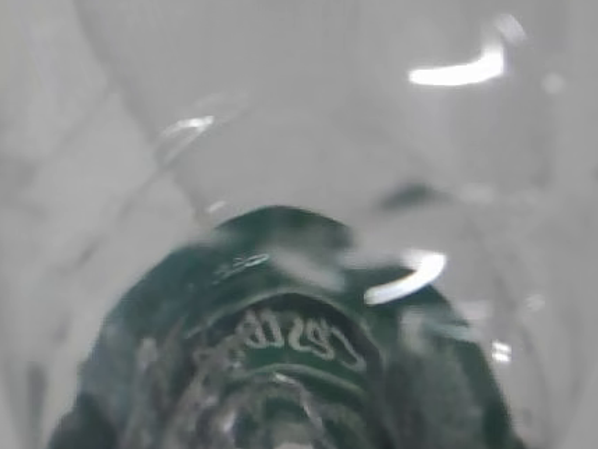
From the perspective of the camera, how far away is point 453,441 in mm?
88

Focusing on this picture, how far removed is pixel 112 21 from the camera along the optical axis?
33.4 centimetres

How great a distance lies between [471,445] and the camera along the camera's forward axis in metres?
0.085

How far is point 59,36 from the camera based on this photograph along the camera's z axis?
334mm
